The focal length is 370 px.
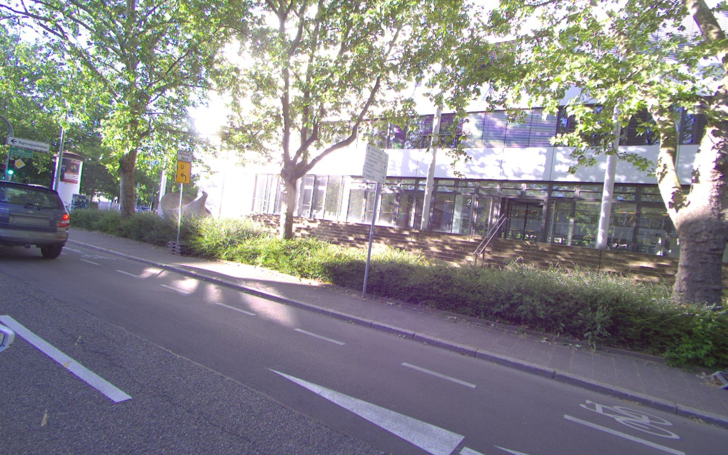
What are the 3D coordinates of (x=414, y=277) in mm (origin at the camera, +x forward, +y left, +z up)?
(9091, -1183, -939)

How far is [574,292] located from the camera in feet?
24.9

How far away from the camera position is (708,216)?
660 cm

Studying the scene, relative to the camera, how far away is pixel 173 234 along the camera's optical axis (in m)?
13.6

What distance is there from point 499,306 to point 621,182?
13.9 meters

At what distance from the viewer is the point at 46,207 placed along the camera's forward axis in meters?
8.73

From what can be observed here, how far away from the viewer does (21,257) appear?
9.13 m

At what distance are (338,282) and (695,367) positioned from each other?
731cm

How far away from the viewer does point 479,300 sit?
26.5ft

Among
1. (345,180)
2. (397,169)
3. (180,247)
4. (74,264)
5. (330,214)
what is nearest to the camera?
(74,264)

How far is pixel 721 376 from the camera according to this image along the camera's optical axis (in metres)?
5.76

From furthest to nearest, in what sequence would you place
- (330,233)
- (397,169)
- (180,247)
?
(397,169) > (330,233) > (180,247)

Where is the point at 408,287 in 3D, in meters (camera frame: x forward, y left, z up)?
(8.92, -1.01, -1.15)

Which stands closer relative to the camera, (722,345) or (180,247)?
(722,345)

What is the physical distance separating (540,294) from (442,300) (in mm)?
2040

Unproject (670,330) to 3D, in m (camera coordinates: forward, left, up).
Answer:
(6.32, -5.15, -1.52)

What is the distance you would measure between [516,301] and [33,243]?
1052 cm

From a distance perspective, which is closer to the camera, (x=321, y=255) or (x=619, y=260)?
(x=321, y=255)

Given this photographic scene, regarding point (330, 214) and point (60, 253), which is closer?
point (60, 253)

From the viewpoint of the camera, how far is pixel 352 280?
977 cm

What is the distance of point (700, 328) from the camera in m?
6.03

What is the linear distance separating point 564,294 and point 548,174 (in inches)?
531

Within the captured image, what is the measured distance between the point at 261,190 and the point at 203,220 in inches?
699
